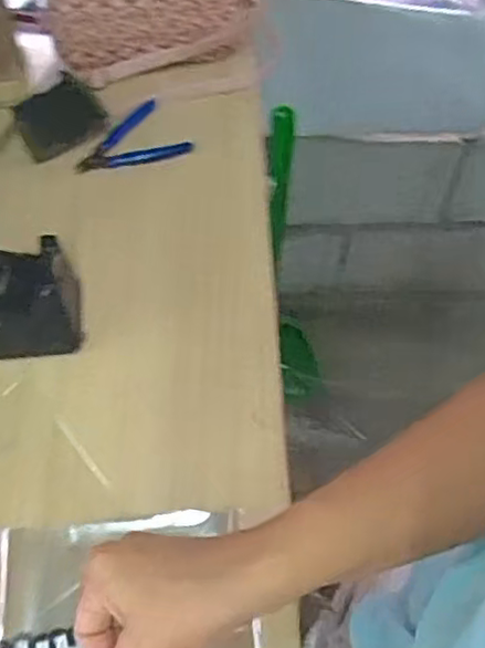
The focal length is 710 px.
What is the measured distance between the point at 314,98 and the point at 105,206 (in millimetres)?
585

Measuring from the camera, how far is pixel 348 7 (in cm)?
105.3

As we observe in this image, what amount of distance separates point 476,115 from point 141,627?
3.788 ft

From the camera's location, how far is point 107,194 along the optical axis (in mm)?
749

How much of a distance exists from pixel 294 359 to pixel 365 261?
10.70 inches

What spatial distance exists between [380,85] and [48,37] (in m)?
0.579

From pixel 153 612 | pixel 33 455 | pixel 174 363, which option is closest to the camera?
pixel 153 612

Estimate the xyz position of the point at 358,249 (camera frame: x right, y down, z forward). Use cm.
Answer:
(24.7, -16.2, 156.1)

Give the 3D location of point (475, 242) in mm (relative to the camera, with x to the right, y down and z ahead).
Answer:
(492, -174, 1563)

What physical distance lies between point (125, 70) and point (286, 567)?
676mm

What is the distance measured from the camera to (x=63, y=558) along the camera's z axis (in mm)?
536

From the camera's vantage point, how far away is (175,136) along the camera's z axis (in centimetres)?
78.1

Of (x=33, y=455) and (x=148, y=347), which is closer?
(x=33, y=455)

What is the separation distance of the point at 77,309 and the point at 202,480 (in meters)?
0.185

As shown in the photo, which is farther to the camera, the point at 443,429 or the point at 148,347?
the point at 148,347

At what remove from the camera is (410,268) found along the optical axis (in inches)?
64.17

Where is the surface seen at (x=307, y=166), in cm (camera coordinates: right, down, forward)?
(12.0, -29.7, 134.4)

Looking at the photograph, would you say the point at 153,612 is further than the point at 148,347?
No

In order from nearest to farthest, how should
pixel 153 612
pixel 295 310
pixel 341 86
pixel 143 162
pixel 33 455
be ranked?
pixel 153 612 < pixel 33 455 < pixel 143 162 < pixel 341 86 < pixel 295 310

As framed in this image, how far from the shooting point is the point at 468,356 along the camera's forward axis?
6.179ft

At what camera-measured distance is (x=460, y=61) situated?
1.154 metres

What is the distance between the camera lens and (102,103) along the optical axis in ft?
2.614

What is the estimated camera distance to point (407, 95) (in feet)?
3.982
